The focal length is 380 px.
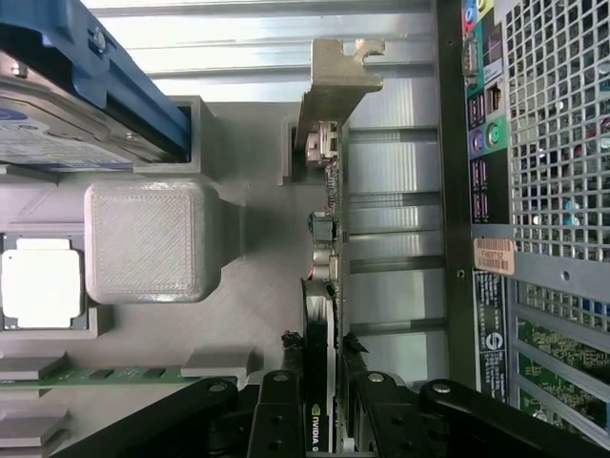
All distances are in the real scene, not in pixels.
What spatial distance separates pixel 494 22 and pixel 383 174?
0.314ft

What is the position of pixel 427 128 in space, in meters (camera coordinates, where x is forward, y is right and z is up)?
(0.233, 0.077, 0.065)

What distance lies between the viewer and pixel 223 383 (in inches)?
4.00

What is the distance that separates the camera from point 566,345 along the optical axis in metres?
0.221

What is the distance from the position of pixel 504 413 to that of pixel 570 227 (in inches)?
3.55

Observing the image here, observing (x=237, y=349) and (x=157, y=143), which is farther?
(x=237, y=349)

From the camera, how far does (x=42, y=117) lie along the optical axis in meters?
0.111

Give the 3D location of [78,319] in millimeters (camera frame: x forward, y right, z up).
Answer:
(213, -129, -49)

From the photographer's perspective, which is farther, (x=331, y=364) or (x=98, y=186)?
(x=331, y=364)

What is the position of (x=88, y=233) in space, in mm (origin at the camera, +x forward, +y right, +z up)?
(86, -50, 0)

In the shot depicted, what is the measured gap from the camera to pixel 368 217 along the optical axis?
0.236m

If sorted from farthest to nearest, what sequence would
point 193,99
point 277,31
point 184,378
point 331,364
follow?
point 277,31, point 184,378, point 193,99, point 331,364

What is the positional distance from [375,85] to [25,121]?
0.107 metres

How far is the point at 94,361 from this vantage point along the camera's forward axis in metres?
0.225

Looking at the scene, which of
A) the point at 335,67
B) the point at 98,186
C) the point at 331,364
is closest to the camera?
the point at 98,186

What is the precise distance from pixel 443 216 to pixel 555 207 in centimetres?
7.3

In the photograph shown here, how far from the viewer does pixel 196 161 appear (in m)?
0.186

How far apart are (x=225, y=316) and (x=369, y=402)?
152 millimetres

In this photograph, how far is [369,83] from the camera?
0.364ft

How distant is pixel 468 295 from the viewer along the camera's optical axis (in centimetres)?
22.1

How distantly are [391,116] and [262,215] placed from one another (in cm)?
10.1

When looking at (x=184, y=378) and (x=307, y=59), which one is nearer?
(x=184, y=378)

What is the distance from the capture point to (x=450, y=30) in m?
0.214
